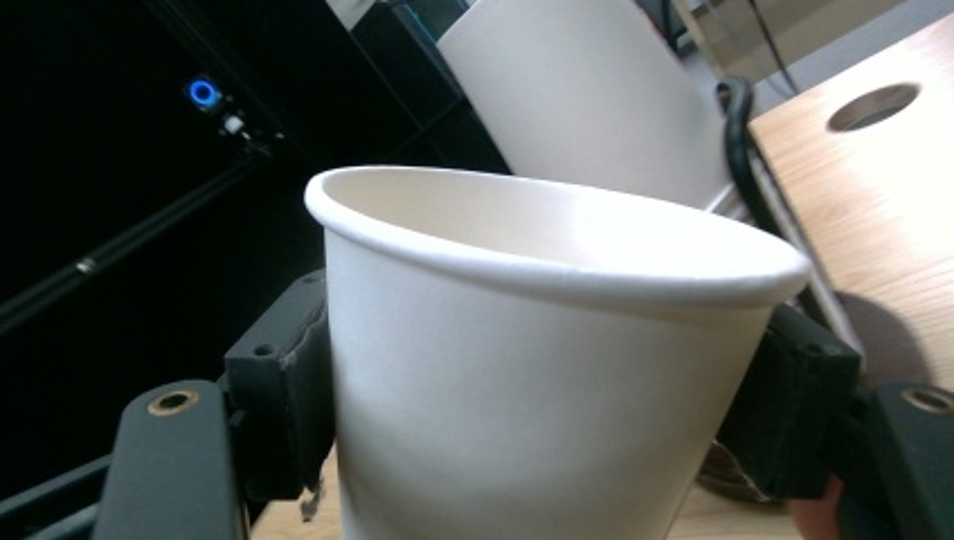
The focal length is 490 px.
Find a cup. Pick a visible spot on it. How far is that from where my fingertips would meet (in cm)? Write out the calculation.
Where the fingertips would meet: pixel (514, 298), depth ≈ 11.2 cm
Cup: pixel (541, 338), depth ≈ 5.3 cm
Forward = object depth - fingertip depth = 5.3 - 11.2 = -5.9 cm
Right of the fingertips ≈ -0.2 cm
Down from the fingertips ≈ 0.1 cm
Straight-line distance = sqrt(forward^2 + right^2 + down^2) = sqrt((-5.9)^2 + (-0.2)^2 + 0.1^2) = 5.9 cm
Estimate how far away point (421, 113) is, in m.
1.398
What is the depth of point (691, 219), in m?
0.099
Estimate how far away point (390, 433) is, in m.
0.066
